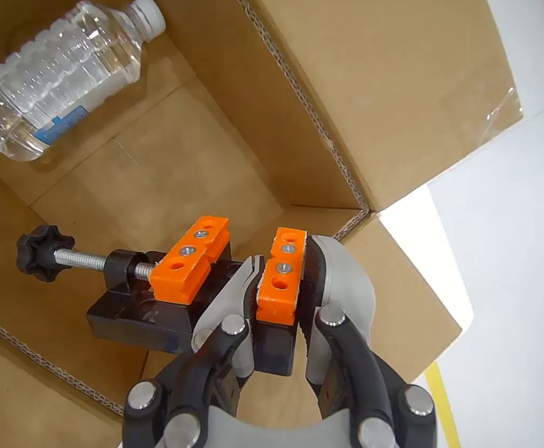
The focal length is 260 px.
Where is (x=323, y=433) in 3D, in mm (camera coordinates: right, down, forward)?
(12, 50, 57)

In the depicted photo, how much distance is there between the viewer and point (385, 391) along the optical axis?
0.06 m

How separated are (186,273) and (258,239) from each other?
0.694 ft

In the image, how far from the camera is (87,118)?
0.890 feet

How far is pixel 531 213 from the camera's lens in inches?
58.51

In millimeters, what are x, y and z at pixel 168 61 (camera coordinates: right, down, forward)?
(-112, -174, 289)

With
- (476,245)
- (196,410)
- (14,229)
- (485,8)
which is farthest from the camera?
(476,245)

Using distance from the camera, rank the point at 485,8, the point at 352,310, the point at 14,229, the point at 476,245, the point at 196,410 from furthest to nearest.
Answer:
the point at 476,245 > the point at 14,229 > the point at 485,8 > the point at 352,310 > the point at 196,410

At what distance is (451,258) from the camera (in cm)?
43.3

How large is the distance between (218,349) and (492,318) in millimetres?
2034

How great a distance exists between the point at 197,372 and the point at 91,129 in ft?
0.98

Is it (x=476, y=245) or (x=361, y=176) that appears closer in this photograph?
(x=361, y=176)

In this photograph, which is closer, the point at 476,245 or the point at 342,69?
the point at 342,69

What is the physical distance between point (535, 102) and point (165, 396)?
2.15 m

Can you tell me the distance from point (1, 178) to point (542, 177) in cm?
229.6

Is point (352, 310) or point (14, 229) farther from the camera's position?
point (14, 229)

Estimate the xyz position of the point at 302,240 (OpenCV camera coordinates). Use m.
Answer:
(0.015, 0.009, 0.122)

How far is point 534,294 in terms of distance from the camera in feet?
5.28

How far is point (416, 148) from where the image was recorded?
0.18 m

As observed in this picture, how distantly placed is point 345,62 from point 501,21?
1817mm

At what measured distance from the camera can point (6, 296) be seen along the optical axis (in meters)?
0.16

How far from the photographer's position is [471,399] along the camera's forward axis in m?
1.48

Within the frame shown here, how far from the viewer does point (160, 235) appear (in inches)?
12.03
